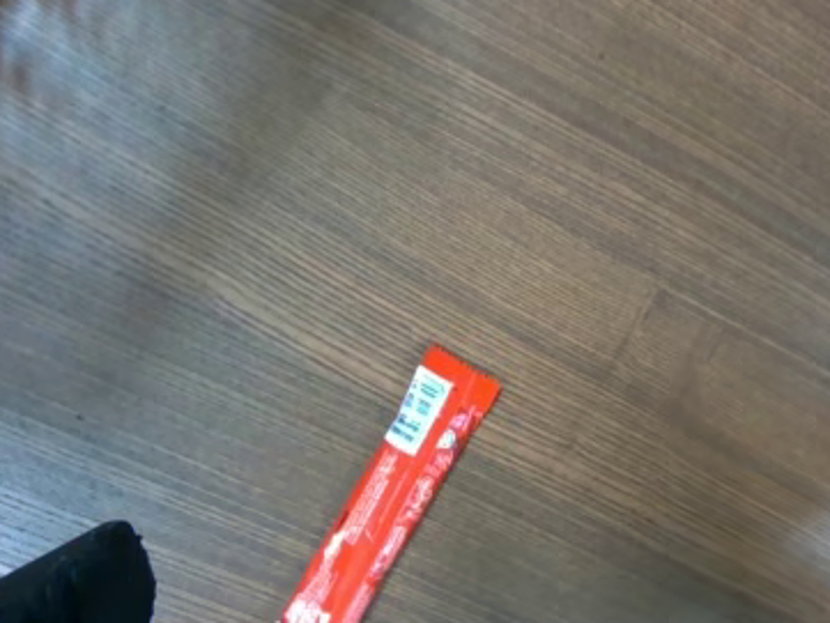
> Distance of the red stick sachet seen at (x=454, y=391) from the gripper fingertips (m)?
0.219 m.
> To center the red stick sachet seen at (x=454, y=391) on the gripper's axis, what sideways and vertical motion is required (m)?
Left 0.029 m, then down 0.100 m.
